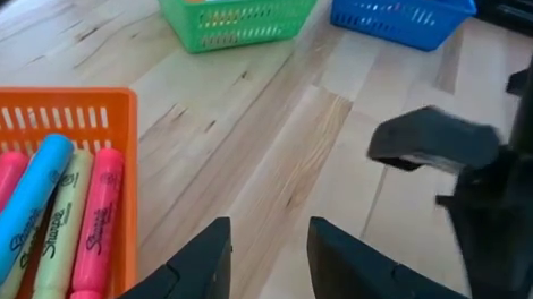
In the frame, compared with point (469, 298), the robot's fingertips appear higher.
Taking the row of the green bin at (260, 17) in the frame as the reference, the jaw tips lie below it.
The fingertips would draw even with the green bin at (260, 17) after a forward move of 0.285 metres.
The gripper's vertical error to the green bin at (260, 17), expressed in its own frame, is 0.075 metres up.
